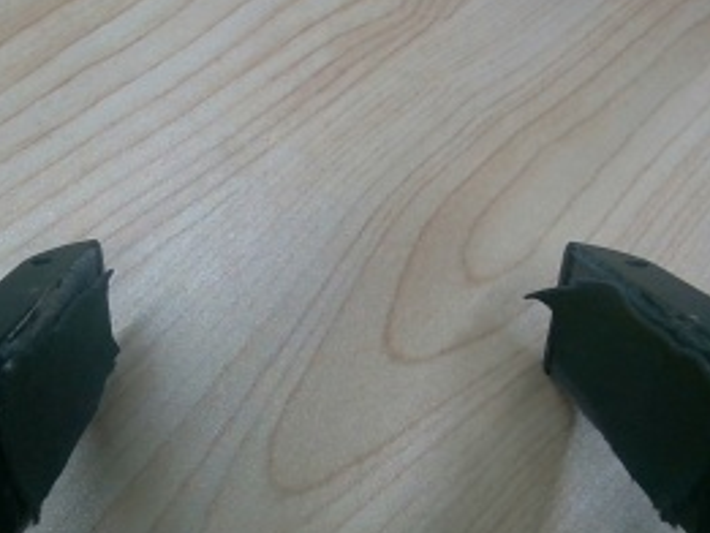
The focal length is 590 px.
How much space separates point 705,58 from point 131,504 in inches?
6.06

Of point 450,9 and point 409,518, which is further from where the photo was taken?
point 450,9

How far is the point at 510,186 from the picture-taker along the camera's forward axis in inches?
4.86

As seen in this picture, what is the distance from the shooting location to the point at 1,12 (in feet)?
0.435

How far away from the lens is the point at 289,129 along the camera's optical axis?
124 millimetres

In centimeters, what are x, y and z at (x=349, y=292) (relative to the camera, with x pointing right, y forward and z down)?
(-0.1, 10.9, 0.5)

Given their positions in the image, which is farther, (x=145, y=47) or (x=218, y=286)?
(x=145, y=47)

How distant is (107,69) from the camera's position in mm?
128

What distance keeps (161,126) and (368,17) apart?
56 mm

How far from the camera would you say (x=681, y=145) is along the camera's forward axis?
133 mm

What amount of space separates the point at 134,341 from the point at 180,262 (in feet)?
0.056

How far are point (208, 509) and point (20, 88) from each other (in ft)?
0.323

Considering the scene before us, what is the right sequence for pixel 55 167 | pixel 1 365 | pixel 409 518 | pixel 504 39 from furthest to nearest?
pixel 504 39 > pixel 55 167 > pixel 409 518 > pixel 1 365

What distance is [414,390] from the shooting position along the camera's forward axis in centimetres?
10.2

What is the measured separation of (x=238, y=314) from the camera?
0.105m

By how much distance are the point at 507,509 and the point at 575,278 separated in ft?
0.125

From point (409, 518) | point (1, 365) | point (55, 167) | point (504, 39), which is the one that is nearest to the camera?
point (1, 365)

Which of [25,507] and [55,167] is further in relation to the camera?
[55,167]

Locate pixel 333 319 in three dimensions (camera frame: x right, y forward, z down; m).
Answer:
(-0.004, 0.106, 0.010)

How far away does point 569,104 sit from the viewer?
13.5cm

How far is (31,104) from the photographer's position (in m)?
0.122

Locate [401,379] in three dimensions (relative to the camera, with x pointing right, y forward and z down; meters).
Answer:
(0.008, 0.103, 0.019)

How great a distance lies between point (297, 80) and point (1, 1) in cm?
7.5
